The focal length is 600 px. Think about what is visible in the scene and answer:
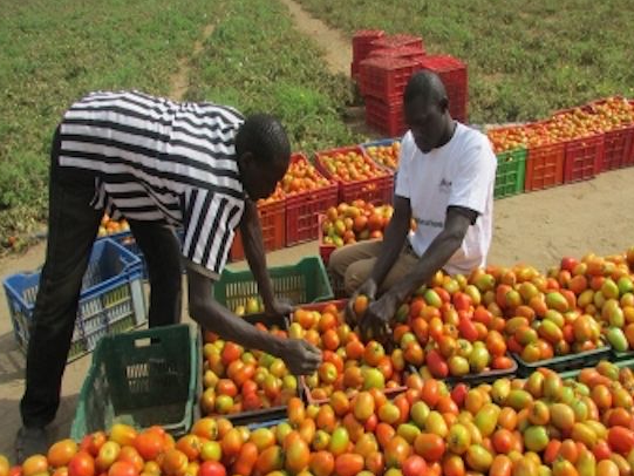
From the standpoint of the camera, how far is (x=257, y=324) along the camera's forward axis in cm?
434

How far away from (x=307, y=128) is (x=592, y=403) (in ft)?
26.0

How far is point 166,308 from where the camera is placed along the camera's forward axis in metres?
4.59

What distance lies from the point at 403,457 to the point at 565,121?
7429 millimetres

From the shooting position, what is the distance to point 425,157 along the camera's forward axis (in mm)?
4493

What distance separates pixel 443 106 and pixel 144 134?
200 centimetres

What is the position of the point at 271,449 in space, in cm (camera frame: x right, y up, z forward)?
(-21, -99, 281)

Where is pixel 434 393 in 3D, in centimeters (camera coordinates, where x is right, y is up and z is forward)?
(60, -79, 307)

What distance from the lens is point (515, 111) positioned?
10954 millimetres

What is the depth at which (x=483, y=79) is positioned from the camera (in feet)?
45.7

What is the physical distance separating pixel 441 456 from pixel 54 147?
282 cm

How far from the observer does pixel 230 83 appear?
14.4 metres

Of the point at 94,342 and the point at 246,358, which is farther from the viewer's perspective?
the point at 94,342

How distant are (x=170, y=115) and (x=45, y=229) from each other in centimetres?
498

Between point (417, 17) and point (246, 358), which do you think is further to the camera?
point (417, 17)

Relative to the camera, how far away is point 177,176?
10.3 ft

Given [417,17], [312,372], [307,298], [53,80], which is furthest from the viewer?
[417,17]

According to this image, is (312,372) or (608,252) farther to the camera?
(608,252)

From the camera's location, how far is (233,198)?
3077mm

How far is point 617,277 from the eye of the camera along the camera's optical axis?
4.03 meters

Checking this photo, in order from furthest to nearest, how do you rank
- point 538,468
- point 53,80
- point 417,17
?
point 417,17 > point 53,80 > point 538,468

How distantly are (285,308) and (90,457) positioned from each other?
1.80 metres

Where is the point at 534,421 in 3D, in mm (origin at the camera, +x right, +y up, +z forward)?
(1049, -882, 2887)
